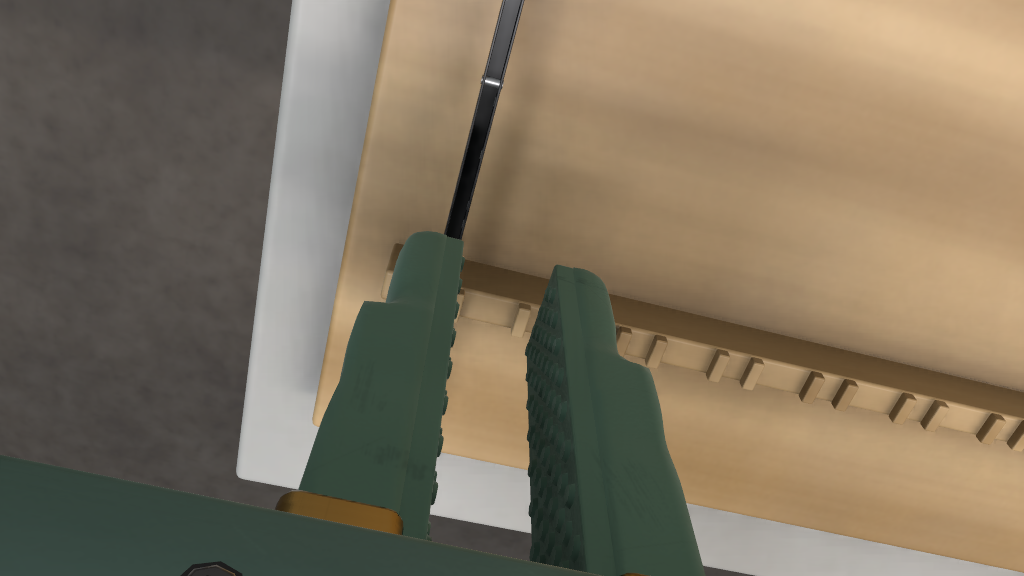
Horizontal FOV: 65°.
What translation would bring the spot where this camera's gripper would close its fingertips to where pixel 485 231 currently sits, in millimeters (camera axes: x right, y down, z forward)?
(-4, -15, 45)

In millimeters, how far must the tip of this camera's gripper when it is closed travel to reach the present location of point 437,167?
50

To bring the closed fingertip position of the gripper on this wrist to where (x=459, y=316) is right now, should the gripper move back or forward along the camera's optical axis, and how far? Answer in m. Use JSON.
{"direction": "forward", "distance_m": 0.038}

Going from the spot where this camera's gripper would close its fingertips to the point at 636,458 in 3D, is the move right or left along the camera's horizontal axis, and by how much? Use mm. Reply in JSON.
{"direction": "right", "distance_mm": 19}

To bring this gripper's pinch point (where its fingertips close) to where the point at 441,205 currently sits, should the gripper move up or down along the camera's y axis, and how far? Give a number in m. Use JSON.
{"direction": "up", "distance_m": 0.021}

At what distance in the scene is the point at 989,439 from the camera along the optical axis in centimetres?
20.4

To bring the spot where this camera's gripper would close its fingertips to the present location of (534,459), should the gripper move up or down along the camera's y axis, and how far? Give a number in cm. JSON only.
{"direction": "down", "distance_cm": 2.5}

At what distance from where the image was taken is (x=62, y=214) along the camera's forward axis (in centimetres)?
108.2

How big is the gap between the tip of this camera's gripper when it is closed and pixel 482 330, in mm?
59

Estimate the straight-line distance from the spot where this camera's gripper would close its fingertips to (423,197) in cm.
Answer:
5.0

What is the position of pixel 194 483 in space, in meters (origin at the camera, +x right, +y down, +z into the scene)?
(-0.522, 0.321, 1.312)

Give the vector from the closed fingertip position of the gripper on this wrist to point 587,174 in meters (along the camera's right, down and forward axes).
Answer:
(0.021, -0.028, 0.037)

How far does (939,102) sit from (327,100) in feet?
0.475

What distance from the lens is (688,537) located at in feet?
0.305

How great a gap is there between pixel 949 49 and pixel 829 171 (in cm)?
3.5

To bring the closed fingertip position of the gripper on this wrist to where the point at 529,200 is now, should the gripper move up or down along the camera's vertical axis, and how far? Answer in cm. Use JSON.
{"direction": "up", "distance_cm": 2.3}

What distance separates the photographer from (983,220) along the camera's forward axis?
19.6cm

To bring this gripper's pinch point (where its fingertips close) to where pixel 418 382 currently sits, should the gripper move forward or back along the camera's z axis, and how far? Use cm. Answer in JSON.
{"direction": "back", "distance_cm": 4.8}

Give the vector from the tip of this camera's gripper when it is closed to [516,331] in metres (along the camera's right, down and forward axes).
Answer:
(0.004, 0.009, 0.036)

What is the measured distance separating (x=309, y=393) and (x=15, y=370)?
3.889 feet
